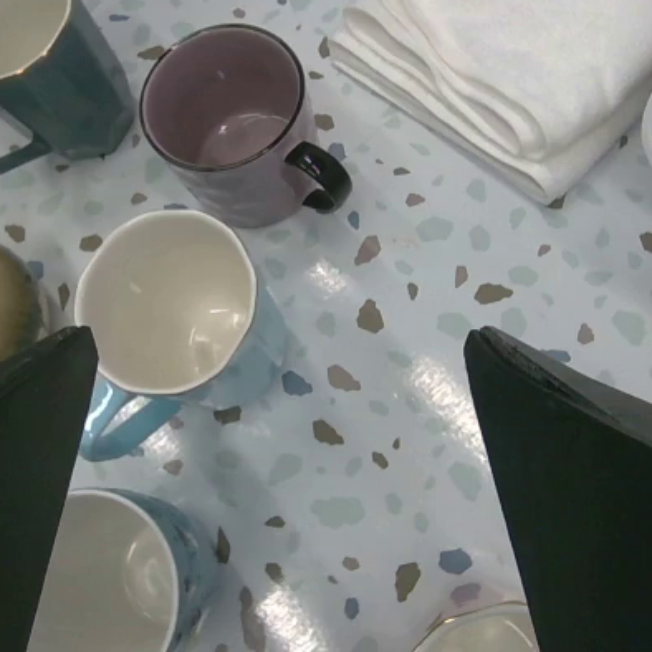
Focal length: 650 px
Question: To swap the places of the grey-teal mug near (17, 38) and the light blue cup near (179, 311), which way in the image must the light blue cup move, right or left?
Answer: left

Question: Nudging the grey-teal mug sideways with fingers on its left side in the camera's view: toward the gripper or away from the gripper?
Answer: toward the gripper

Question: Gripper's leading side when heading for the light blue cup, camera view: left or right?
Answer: left

